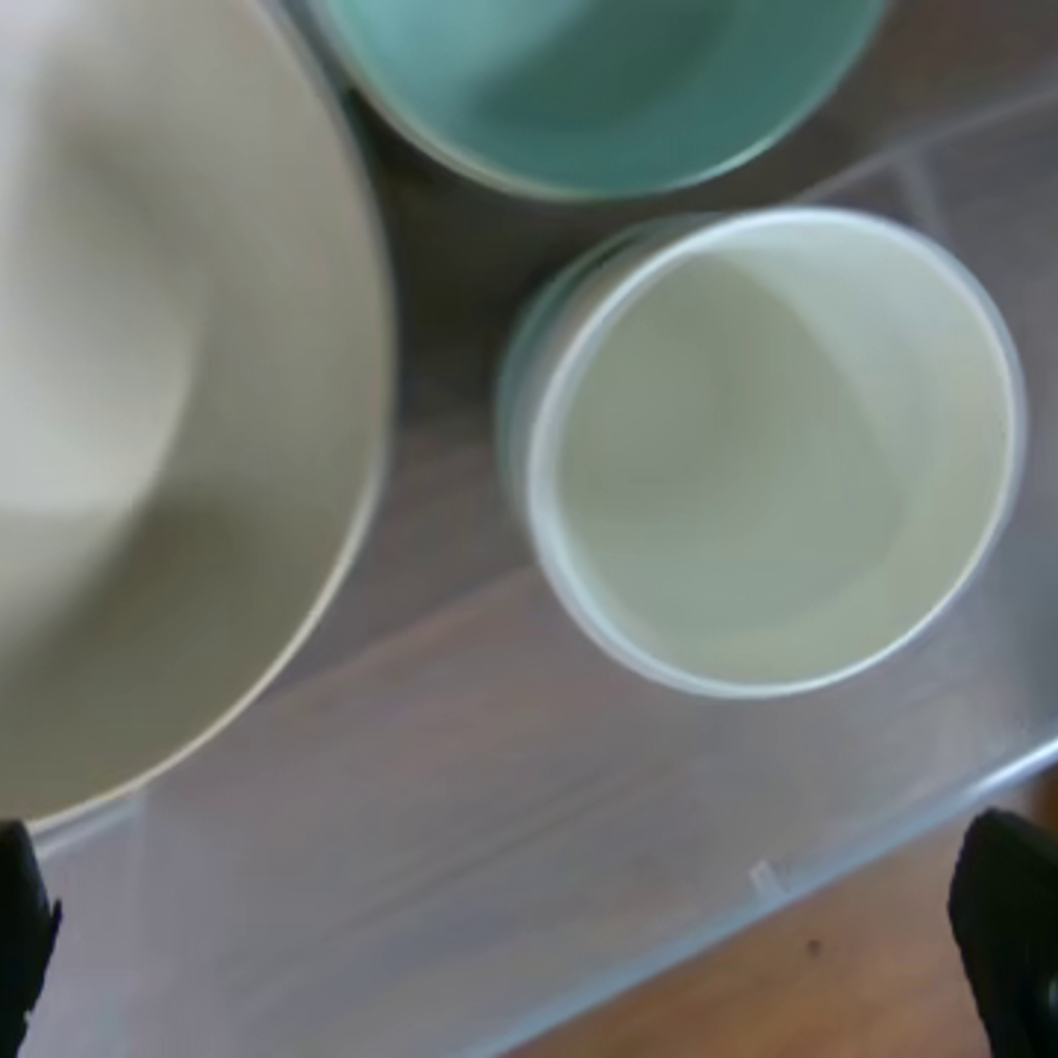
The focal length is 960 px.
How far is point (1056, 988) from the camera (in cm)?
8.0
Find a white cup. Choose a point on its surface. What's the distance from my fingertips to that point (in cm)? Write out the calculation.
Where the fingertips would meet: pixel (503, 868), depth ~ 9.5 cm
White cup: pixel (759, 401), depth ~ 21.5 cm
Ahead = object depth - fingertip depth = 21.5 - 9.5 = 12.0 cm
Right of the fingertips ~ 5.7 cm
Down from the fingertips ~ -6.3 cm
Distance = sqrt(ahead**2 + right**2 + down**2) = sqrt(12.0**2 + 5.7**2 + (-6.3)**2) = 14.7 cm
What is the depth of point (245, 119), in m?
0.197
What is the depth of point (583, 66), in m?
0.226
